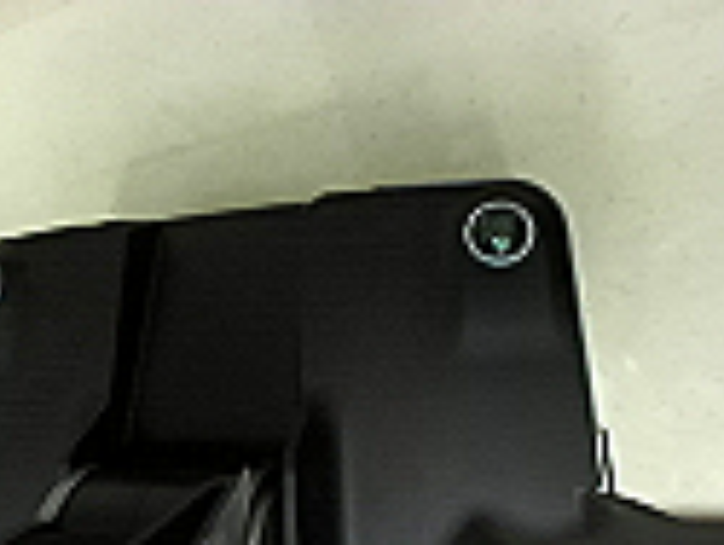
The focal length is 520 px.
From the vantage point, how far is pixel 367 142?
2.576ft

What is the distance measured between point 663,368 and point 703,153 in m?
0.28

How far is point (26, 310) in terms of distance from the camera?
1.746ft

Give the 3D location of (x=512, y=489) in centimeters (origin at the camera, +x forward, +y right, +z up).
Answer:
(40.3, 11.4, -16.5)

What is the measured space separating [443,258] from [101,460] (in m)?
0.35

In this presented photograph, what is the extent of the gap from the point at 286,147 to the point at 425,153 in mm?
215

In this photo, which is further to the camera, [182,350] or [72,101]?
[72,101]

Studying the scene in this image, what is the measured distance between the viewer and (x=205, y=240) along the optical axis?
0.55 metres

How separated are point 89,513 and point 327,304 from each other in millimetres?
239

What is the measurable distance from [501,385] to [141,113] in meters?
0.76

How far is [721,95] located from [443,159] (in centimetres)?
35.3

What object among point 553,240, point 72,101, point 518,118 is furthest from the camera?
point 72,101

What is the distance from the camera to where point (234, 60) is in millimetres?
848

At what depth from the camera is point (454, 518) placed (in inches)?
15.90

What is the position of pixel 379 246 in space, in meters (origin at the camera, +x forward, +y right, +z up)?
(0.456, 0.015, 0.023)

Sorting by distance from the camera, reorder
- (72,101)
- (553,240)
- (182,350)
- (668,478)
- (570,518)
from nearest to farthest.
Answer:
(570,518) < (553,240) < (182,350) < (668,478) < (72,101)

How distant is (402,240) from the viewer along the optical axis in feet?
1.49

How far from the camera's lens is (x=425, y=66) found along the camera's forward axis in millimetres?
781

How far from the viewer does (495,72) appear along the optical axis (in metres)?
0.76

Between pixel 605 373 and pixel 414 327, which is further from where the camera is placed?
pixel 605 373

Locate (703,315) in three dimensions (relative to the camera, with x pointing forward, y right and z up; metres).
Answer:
(0.653, 0.411, -0.053)

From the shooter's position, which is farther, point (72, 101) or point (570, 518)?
point (72, 101)

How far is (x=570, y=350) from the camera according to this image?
413 millimetres
